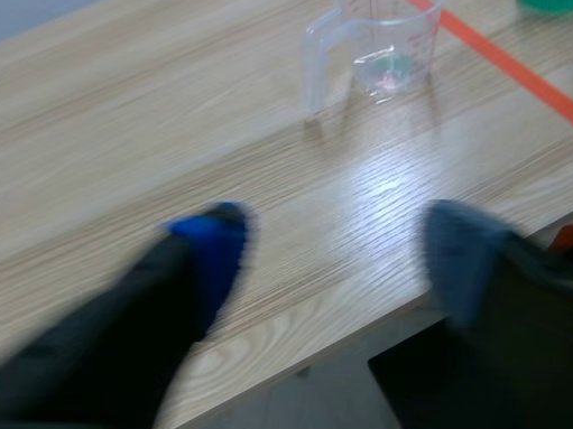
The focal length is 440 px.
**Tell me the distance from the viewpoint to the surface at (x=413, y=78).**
roughly 39.3 centimetres

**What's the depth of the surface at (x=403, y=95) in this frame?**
roughly 40.3 centimetres

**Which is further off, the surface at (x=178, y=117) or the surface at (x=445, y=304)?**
the surface at (x=178, y=117)

